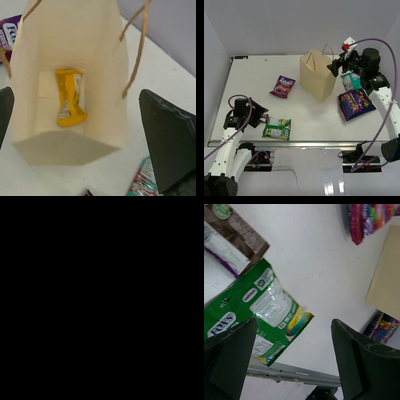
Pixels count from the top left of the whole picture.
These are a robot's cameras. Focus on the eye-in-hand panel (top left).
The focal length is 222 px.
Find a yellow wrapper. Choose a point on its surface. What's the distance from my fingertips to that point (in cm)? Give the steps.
Where the fingertips would meet: at (76, 94), depth ~ 14.9 cm
Yellow wrapper: at (70, 97), depth ~ 49.3 cm
Forward = object depth - fingertip depth = 49.3 - 14.9 = 34.4 cm
Right of the fingertips ~ -2.7 cm
Down from the fingertips ~ 4.6 cm
Distance = sqrt(forward**2 + right**2 + down**2) = sqrt(34.4**2 + (-2.7)**2 + 4.6**2) = 34.8 cm
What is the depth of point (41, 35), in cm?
39.0
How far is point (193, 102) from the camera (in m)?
0.56
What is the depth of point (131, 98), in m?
0.53
